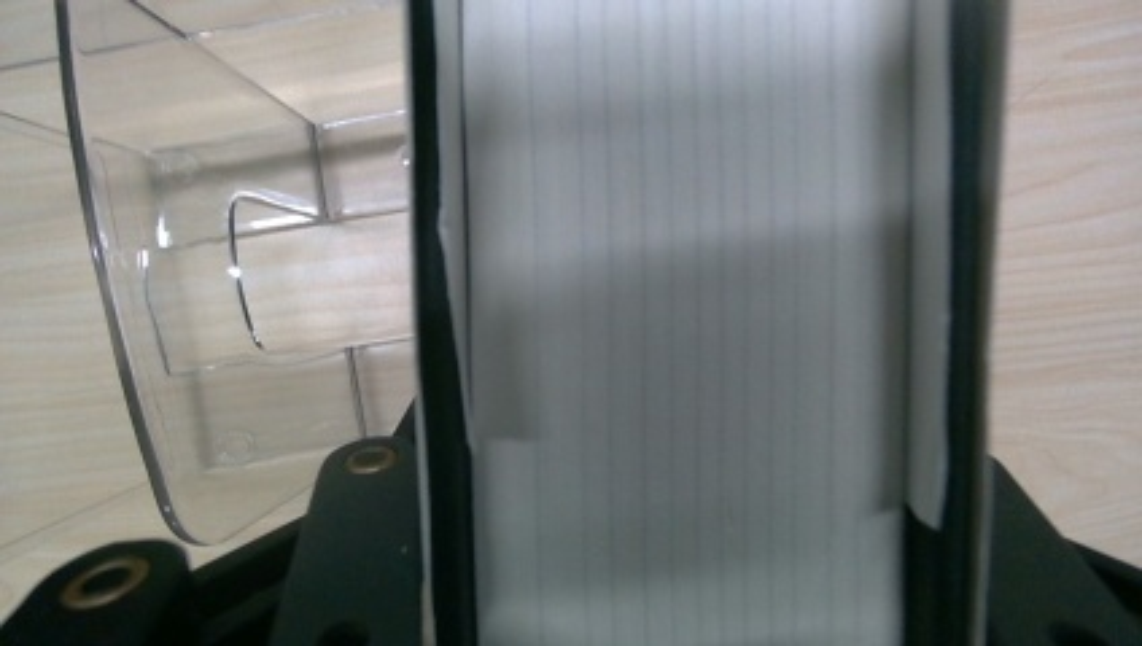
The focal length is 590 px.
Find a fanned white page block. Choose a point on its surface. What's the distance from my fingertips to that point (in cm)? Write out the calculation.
Where the fingertips would meet: at (621, 362), depth ≈ 11.4 cm
Fanned white page block: at (682, 310), depth ≈ 5.8 cm
Ahead = object depth − fingertip depth = 5.8 − 11.4 = -5.6 cm
Right of the fingertips ≈ 0.1 cm
Down from the fingertips ≈ -0.9 cm
Distance = √(ahead² + right² + down²) = √((-5.6)² + 0.1² + (-0.9)²) = 5.7 cm
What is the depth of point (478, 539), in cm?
6.0
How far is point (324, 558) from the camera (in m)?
0.062
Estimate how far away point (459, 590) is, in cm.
6.1
